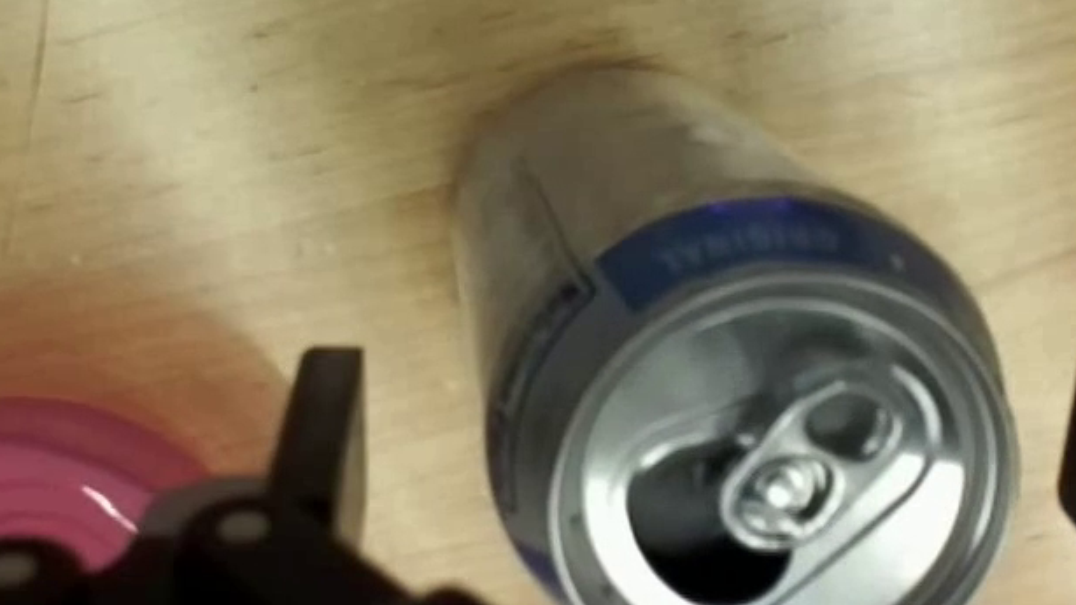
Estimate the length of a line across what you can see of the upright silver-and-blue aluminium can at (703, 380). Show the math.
Actual size ≈ 6.2 cm
Opposite edges: (481, 414), (991, 337)
Apparent size = √((991 - 481)² + (414 - 337)²) = 516 px
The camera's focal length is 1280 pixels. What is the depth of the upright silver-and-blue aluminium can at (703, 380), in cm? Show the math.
Distance = focal length · actual size / apparent size = 1280 · 6.2 / 516 = 15.4 cm
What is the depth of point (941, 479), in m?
0.15
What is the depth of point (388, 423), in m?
0.27
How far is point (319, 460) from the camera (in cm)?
12.5
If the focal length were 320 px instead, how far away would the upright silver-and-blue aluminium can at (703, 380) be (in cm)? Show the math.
Distance = focal length · actual size / apparent size = 320 · 6.2 / 516 = 3.8 cm
